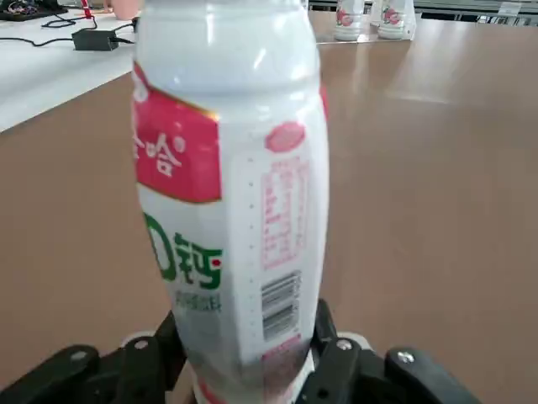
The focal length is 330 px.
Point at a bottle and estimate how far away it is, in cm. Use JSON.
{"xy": [230, 126], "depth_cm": 6.8}
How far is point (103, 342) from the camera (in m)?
0.192
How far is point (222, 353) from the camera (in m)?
0.107
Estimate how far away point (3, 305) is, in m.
0.210
